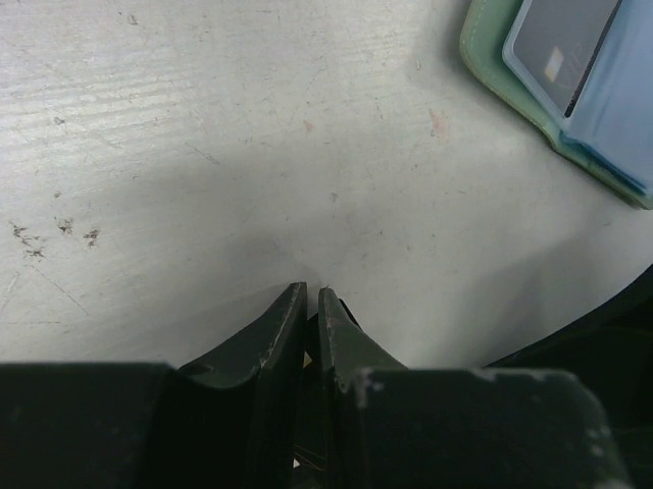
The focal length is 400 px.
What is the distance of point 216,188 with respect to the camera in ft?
0.440

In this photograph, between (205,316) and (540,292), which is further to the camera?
(540,292)

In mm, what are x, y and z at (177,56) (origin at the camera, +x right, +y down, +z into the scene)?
(-45, -59, 122)

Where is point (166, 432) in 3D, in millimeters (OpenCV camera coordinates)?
(-15, 17, 37)

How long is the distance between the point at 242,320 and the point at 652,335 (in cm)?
15.6

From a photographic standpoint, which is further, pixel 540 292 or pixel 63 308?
pixel 540 292

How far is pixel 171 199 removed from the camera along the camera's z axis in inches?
5.10

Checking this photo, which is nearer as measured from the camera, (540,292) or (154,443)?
(154,443)

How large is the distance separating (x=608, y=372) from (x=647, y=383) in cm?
1.3

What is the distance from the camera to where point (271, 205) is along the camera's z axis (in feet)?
0.466

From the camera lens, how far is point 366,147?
15.1cm

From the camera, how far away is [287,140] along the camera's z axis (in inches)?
5.49

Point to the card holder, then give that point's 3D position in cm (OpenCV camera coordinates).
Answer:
[571, 92], at (10.3, -6.6, 16.6)

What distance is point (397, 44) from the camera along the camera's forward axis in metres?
0.147

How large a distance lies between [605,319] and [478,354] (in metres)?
0.056

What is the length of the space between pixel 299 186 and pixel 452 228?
72 millimetres

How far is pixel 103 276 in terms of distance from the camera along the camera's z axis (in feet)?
0.415

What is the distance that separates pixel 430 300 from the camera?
17.6 centimetres
